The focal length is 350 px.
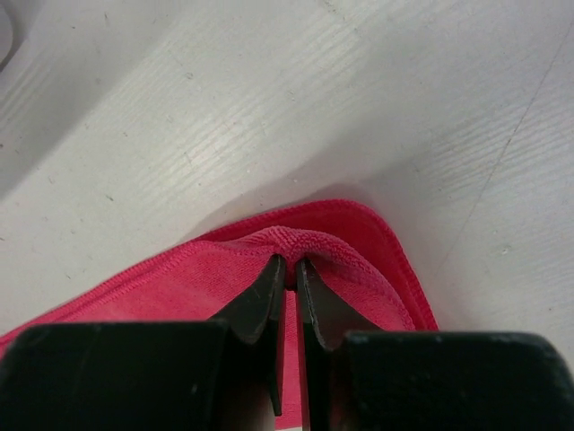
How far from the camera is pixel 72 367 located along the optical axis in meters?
0.031

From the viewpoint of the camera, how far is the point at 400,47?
13.6 cm

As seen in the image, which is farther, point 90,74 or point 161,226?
point 161,226

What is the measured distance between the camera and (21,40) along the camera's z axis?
6.86 inches

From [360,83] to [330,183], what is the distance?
4.6 cm

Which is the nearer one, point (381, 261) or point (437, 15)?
point (437, 15)

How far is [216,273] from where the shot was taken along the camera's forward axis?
19.4 cm

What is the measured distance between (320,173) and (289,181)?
0.64 inches

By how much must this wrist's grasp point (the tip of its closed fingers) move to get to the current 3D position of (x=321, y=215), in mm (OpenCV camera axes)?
(14, -21, 19)

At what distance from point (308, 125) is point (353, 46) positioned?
3.7 cm

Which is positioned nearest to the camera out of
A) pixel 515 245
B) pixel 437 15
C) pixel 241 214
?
pixel 437 15

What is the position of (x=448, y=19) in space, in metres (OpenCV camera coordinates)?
(0.057, -0.074, 0.128)

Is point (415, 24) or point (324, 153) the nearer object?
point (415, 24)

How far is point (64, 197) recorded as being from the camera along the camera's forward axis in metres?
0.212

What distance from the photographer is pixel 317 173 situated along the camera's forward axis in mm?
166

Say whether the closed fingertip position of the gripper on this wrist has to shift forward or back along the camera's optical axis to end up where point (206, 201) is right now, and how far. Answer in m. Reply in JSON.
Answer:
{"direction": "forward", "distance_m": 0.038}

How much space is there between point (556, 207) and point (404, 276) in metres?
0.070

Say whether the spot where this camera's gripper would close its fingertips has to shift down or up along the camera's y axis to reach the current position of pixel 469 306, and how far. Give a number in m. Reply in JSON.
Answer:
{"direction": "down", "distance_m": 0.025}

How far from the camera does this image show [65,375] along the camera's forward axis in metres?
0.031

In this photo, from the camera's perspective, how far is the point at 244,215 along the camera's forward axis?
186 millimetres

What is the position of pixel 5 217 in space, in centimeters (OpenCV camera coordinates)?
(-19.2, -0.2, 23.2)

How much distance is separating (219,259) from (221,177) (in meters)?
0.044

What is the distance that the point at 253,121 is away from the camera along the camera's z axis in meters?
0.163

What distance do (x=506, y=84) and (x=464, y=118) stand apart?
0.059 feet

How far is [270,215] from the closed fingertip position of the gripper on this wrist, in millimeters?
38

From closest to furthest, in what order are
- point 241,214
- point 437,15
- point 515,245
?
point 437,15 < point 515,245 < point 241,214

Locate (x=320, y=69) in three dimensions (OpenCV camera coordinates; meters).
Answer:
(0.011, -0.063, 0.147)
